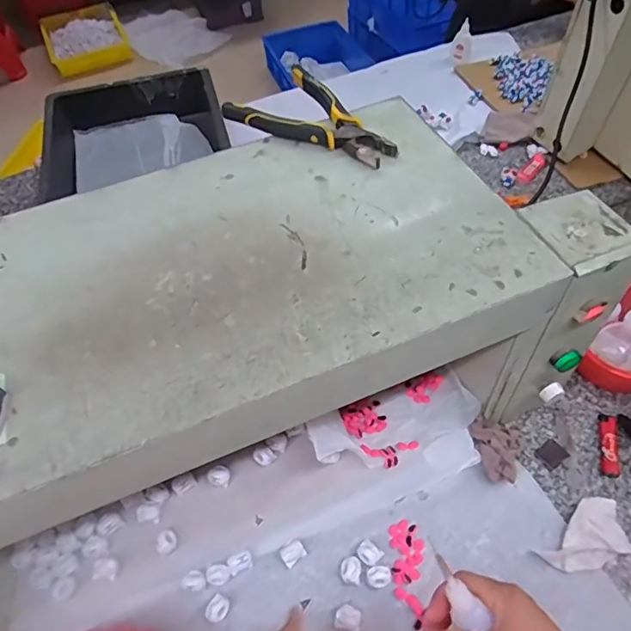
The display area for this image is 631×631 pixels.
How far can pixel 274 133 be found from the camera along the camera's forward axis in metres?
0.55

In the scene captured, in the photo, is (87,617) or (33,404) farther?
(87,617)

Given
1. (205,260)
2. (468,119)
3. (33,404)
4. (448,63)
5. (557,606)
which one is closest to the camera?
(33,404)

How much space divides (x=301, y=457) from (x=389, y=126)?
1.279ft

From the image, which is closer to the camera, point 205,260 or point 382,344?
point 382,344

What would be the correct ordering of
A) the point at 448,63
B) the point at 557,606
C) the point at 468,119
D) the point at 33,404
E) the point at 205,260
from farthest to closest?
the point at 448,63, the point at 468,119, the point at 557,606, the point at 205,260, the point at 33,404

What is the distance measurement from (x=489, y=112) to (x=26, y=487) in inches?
40.21

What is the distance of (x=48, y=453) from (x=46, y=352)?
0.09 metres

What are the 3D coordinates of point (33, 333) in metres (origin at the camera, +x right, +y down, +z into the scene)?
(-0.223, 0.014, 0.401)

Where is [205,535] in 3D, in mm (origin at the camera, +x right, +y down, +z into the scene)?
(-122, 245, 564)

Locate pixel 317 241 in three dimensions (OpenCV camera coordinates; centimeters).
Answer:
(0.2, -6.5, 44.2)

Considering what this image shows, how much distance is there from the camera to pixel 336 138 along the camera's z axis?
51.2cm

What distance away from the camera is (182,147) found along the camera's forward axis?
0.99 metres

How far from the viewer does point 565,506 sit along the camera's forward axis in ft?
1.88

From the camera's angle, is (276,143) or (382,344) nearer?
(382,344)

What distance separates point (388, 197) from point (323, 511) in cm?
36.1

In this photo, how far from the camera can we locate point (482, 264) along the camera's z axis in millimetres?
413

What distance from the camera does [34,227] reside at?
476 millimetres

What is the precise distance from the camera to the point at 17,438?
1.134ft

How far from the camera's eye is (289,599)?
1.746 feet

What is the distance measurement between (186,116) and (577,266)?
0.90 m

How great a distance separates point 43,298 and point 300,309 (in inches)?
8.52

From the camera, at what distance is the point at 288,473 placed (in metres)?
0.60
